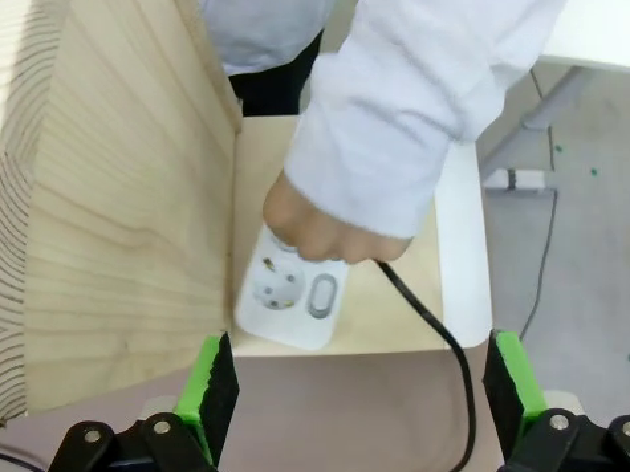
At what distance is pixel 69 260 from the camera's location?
0.131 meters

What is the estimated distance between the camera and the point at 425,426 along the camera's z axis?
404 mm

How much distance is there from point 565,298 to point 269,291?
1246mm

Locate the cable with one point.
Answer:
[458,353]

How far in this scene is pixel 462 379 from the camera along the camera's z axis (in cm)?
40.9

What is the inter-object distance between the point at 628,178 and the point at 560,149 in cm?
27.1

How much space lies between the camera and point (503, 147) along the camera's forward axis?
3.473ft

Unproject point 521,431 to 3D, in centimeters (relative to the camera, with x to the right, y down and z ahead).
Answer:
(4.7, 4.6, 9.7)

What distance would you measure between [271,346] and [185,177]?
0.165 m

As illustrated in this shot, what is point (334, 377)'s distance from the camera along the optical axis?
0.412 m

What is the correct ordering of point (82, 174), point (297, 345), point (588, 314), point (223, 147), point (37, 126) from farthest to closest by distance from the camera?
point (588, 314) → point (223, 147) → point (297, 345) → point (82, 174) → point (37, 126)

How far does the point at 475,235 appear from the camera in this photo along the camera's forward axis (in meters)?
0.379

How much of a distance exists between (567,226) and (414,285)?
1191 millimetres

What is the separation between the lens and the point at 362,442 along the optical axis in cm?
40.3

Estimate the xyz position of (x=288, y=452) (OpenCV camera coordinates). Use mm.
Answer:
(-26, 195, 402)

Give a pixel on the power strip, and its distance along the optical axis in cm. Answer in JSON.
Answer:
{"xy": [292, 304], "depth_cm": 33.9}

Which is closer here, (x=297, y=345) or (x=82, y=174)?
(x=82, y=174)

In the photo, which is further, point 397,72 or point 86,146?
point 397,72

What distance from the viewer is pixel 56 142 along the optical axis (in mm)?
122
